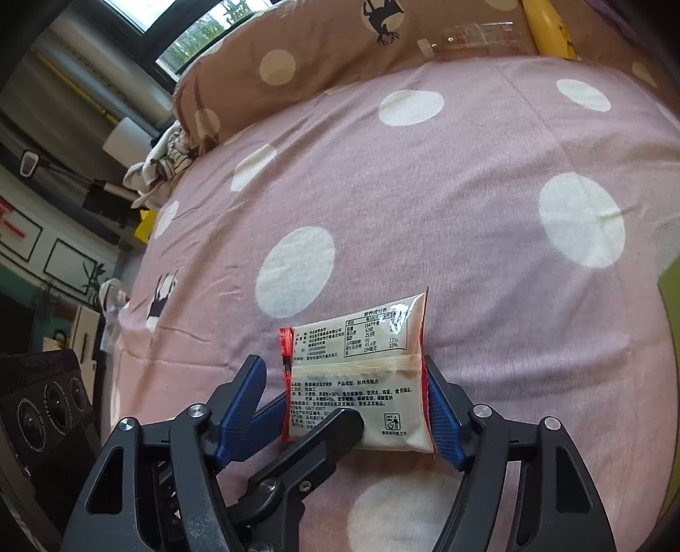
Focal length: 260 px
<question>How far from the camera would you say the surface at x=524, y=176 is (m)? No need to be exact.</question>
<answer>0.13 m</answer>
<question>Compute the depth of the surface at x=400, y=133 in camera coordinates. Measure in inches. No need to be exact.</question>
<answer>8 in</answer>
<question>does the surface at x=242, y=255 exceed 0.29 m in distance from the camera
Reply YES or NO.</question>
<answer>NO</answer>
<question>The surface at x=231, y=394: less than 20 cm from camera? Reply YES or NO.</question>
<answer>YES</answer>
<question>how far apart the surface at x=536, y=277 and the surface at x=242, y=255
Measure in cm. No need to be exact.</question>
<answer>22 cm</answer>
